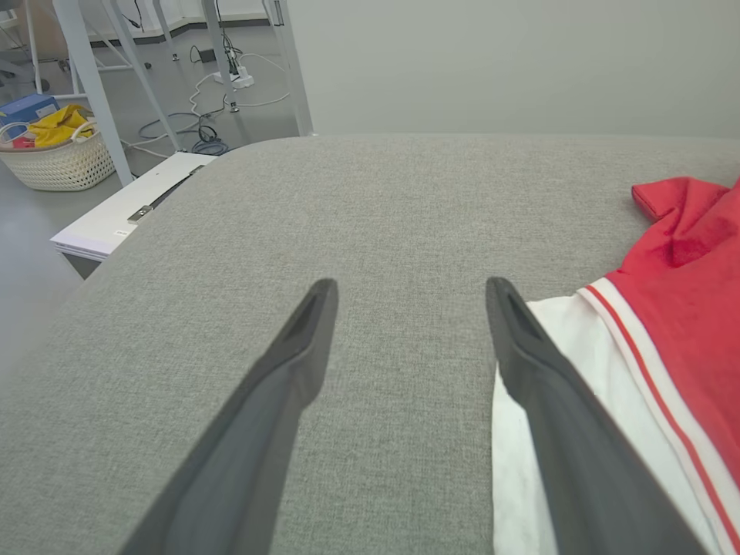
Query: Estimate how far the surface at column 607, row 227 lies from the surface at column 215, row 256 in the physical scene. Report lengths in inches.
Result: 11 in or so.
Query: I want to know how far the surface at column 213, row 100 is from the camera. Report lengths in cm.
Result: Maybe 163 cm.
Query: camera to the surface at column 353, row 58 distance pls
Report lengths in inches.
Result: 23 in.
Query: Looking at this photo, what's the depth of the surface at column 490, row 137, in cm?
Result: The camera is 38 cm from the surface at column 490, row 137.
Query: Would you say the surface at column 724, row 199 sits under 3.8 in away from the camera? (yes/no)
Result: No
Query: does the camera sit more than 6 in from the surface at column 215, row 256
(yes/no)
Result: Yes
